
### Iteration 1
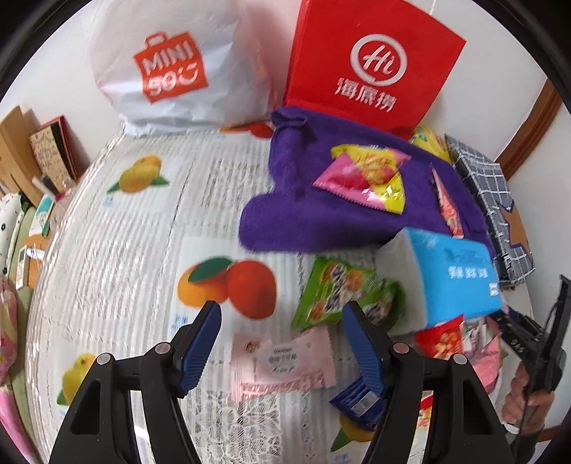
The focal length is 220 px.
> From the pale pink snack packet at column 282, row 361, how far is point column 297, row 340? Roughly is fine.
18 mm
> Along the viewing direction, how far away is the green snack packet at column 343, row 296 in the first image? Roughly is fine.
148 mm

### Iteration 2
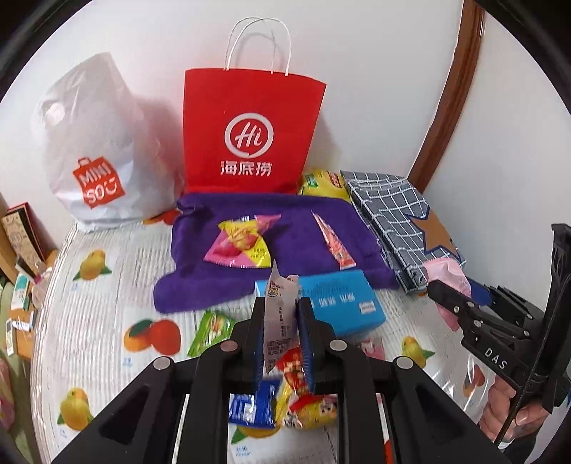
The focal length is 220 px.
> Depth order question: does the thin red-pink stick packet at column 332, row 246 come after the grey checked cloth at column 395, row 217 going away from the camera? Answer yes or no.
no
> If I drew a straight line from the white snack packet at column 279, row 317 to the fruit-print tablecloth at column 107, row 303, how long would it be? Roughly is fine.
286 mm
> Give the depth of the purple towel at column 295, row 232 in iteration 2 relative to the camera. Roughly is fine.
410 mm
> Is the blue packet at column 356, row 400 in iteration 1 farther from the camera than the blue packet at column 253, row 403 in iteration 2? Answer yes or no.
no
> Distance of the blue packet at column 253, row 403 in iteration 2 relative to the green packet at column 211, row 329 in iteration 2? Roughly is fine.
94 mm
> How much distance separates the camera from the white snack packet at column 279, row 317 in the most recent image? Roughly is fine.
111 mm
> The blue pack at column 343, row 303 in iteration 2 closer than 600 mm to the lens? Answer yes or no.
yes
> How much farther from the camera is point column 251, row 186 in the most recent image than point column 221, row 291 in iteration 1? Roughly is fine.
240 mm
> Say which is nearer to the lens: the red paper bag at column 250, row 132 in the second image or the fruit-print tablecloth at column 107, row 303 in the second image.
the fruit-print tablecloth
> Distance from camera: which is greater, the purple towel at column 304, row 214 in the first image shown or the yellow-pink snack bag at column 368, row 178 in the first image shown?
the yellow-pink snack bag
